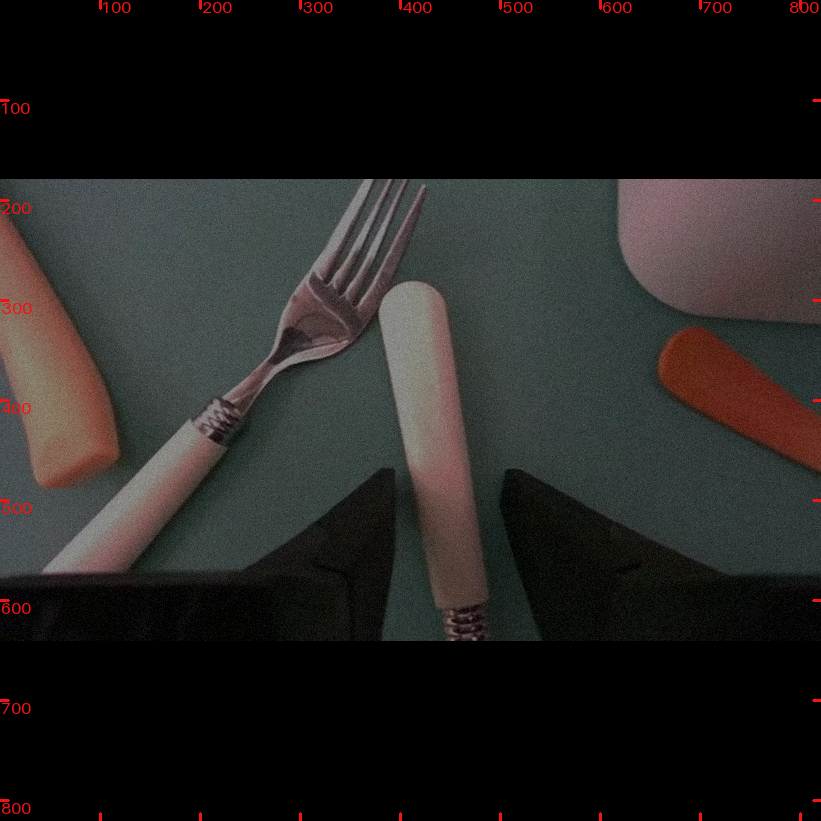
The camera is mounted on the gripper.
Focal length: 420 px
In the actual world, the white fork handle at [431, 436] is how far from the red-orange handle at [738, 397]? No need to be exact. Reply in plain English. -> The vector from the white fork handle at [431, 436] to the red-orange handle at [738, 397] has a length of 8 cm.
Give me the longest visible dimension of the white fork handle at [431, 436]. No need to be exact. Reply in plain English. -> The longest visible dimension of the white fork handle at [431, 436] is 8 cm.
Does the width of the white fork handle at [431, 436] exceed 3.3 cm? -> No.
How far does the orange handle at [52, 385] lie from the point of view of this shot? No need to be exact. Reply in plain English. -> Along the camera's viewing axis, the orange handle at [52, 385] is 10 cm out.
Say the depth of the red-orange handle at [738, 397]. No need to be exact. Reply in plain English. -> The red-orange handle at [738, 397] is at a depth of 10 cm.
